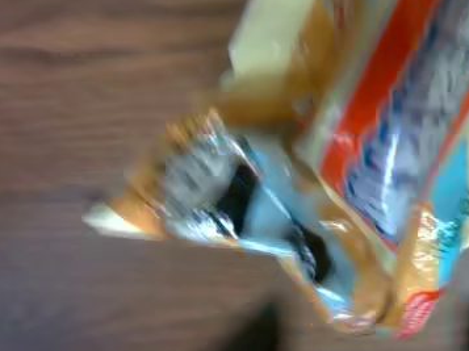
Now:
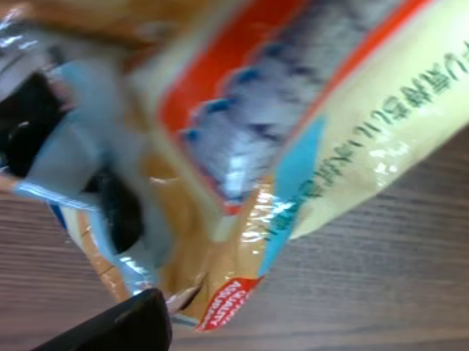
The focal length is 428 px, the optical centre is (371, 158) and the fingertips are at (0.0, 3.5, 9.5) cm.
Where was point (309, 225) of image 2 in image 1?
out of view
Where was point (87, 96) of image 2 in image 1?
[270, 169]
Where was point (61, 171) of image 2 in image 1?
[267, 228]
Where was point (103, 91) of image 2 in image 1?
[279, 163]
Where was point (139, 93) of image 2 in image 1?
[303, 160]
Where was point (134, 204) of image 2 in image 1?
[320, 246]
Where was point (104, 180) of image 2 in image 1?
[295, 231]
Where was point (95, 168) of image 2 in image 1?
[288, 222]
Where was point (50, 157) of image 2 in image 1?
[257, 219]
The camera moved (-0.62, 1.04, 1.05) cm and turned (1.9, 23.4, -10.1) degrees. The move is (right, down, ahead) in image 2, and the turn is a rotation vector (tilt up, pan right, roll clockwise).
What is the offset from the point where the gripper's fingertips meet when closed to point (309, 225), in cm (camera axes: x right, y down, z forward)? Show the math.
Same point in image 1: out of view, so can't triangulate
Depth by eye ≈ 12.2 cm
Right of the camera = (x - centre x) * depth / focal length = (309 - 371) * 12.2 / 428 = -1.8 cm
Down from the camera = (y - centre y) * depth / focal length = (225 - 158) * 12.2 / 428 = 1.9 cm
Offset = (right, down, depth) - fingertips = (-1.8, 1.9, 12.2) - (0.0, 3.5, 9.5) = (-1.8, -1.6, 2.7) cm
Would the fingertips close on that exact spot? no
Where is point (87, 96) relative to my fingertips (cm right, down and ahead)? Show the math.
Same point in image 1: (270, 169)
Lens distortion: small
Without the rotation = (270, 169) rotated by (-1.9, -23.4, 10.1) degrees = (51, 148)
Parallax in y = 148 - 96 = 52 px
Pixels from centre = 148 - 158 = -10 px
Depth = (focal length * move down - pixels from centre * move ahead) / parallax = (428 * 1.04 - (-10) * 1.05) / 52 = (445.12 - (-10.5)) / 52 = 455.62 / 52 = 8.8 cm
Right of the camera = (x - centre x) * depth / focal length = (87 - 371) * 8.8 / 428 = -5.8 cm
Down from the camera = (y - centre y) * depth / focal length = (96 - 158) * 8.8 / 428 = -1.3 cm
Offset = (right, down, depth) - fingertips = (-5.8, -1.3, 8.8) - (0.0, 3.5, 9.5) = (-5.8, -4.8, -0.7) cm
Would the fingertips close on that exact spot? no
